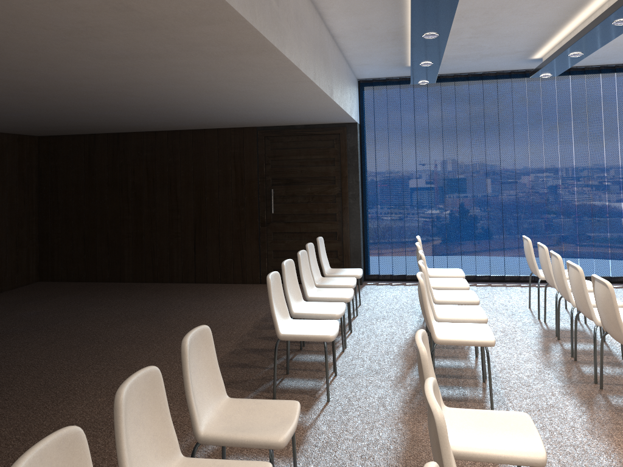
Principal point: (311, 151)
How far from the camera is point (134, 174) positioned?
344 inches

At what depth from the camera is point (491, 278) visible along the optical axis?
25.9ft

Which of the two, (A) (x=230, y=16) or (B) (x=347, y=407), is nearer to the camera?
(A) (x=230, y=16)

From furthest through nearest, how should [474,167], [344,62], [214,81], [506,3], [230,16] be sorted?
[474,167] → [344,62] → [506,3] → [214,81] → [230,16]

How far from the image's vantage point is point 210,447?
3338 mm

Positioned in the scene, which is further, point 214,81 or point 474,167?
point 474,167

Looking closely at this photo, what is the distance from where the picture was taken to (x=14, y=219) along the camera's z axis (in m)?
8.47

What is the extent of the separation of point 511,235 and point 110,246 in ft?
20.8

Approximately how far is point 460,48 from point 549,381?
376cm

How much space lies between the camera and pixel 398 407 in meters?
3.83

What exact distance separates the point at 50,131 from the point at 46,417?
537 cm

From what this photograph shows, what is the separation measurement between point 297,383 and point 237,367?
666 mm

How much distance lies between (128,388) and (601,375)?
3.61 meters

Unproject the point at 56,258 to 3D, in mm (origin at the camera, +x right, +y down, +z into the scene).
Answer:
(-4270, 1794, 8942)

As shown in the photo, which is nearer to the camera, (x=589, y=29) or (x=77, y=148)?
(x=589, y=29)

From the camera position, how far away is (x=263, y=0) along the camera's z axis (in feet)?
9.69

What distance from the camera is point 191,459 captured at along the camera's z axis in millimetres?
2305

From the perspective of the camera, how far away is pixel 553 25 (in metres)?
5.47

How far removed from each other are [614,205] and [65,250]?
860 cm

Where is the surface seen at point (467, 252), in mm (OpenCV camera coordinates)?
(2334, 1509, 7975)

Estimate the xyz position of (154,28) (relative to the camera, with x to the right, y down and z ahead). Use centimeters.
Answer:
(-81, -63, 274)

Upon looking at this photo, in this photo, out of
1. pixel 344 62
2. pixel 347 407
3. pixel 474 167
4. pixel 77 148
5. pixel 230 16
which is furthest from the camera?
pixel 77 148

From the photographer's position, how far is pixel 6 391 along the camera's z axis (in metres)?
4.32
